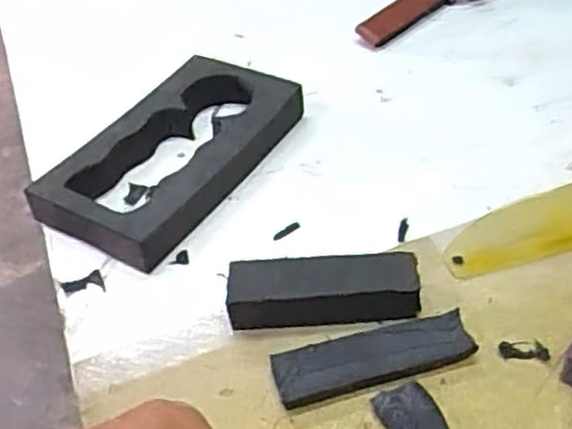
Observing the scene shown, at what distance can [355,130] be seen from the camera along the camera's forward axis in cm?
41.8

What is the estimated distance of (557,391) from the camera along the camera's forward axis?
0.289 metres

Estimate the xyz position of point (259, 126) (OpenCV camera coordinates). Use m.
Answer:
(-0.015, -0.048, 0.399)

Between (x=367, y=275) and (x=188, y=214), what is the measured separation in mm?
104

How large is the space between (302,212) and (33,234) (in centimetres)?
109.2

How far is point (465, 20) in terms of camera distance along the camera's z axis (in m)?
0.485

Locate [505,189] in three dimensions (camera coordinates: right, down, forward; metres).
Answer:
(0.113, -0.013, 0.374)

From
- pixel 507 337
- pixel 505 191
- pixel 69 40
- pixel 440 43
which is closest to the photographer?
pixel 507 337

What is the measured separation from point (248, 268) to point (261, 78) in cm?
14.7

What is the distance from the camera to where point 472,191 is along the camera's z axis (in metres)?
0.377

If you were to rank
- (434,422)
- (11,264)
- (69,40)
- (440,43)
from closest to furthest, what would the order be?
(434,422), (440,43), (69,40), (11,264)

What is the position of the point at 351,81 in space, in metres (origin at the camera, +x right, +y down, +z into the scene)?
(0.041, -0.084, 0.457)

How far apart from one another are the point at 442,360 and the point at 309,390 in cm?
5.7

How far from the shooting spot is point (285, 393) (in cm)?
28.8

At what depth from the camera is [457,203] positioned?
1.218 ft

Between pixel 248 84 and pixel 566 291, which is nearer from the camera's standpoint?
pixel 566 291

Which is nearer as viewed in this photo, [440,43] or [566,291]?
[566,291]

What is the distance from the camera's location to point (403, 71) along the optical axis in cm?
45.2

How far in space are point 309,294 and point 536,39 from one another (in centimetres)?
25.9

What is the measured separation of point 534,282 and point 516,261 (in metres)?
0.014

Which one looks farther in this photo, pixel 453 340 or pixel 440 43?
pixel 440 43

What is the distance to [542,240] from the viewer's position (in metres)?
0.340

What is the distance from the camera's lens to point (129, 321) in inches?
13.50
